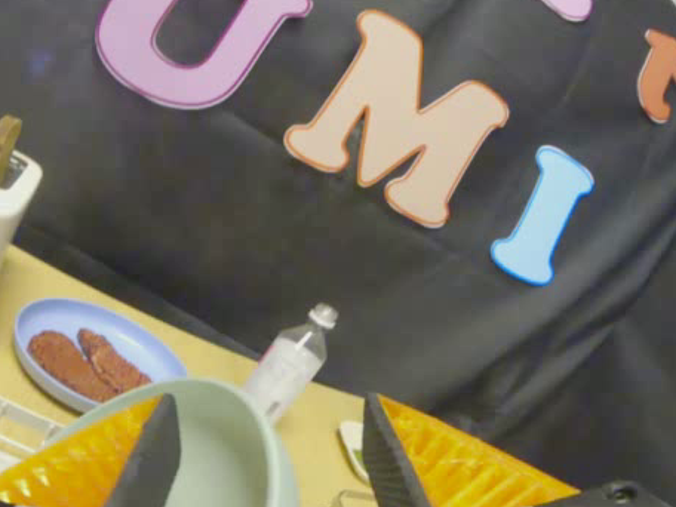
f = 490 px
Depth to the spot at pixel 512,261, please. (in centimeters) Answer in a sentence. The camera is separated from the spot at pixel 512,261 by 95.1 centimeters.
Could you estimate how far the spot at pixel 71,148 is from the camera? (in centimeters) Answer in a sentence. Relative to the camera, the spot at pixel 71,148 sits at a depth of 67.7 centimeters.
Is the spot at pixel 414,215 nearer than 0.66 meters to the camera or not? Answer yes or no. No
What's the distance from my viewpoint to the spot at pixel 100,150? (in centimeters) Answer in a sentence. The distance from the camera to the spot at pixel 100,150 is 69.1 centimeters.
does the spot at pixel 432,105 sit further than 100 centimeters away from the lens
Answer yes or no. No
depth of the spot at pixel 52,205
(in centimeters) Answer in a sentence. The distance between the lens and the spot at pixel 52,205 is 69.1 centimeters.
